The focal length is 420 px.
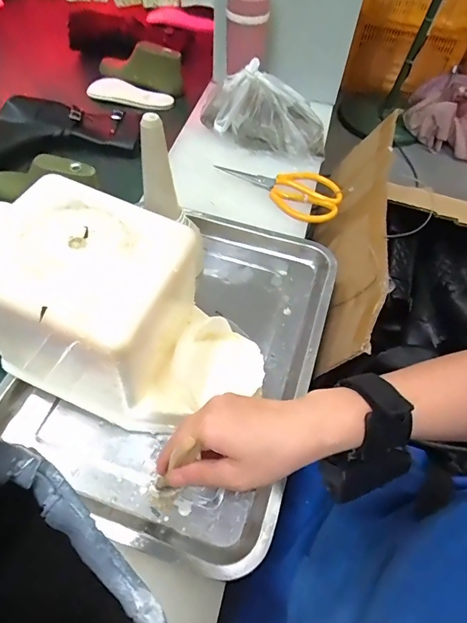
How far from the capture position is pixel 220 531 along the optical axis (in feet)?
1.21

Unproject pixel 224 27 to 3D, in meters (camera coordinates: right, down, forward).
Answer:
(-0.014, -0.462, 0.675)

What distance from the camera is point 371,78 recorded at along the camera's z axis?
2.46 meters

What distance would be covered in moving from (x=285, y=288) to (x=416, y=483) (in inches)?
10.03

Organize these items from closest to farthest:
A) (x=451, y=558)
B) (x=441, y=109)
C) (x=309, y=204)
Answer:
(x=451, y=558) → (x=309, y=204) → (x=441, y=109)

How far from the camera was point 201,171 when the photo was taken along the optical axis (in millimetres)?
637

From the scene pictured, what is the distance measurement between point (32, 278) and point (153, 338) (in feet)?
0.34

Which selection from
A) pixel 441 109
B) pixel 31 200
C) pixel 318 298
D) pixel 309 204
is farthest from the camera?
pixel 441 109

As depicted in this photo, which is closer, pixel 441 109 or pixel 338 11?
pixel 338 11

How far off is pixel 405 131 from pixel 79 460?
7.830 ft

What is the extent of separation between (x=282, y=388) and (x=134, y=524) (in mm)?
191

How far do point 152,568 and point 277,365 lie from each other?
0.23 meters

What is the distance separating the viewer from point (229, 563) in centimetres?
33.6

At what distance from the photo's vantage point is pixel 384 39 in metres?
2.26

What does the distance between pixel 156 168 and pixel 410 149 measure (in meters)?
2.12

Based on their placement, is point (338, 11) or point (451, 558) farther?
point (338, 11)

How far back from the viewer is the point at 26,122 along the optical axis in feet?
2.28

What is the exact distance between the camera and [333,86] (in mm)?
919

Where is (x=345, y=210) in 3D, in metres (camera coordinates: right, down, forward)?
(0.173, -0.157, 0.644)

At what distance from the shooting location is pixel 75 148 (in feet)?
2.29

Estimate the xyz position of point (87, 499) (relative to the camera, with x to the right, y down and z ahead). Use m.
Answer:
(-0.130, 0.167, 0.369)

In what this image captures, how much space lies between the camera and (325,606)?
332 millimetres

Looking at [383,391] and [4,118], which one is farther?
[4,118]
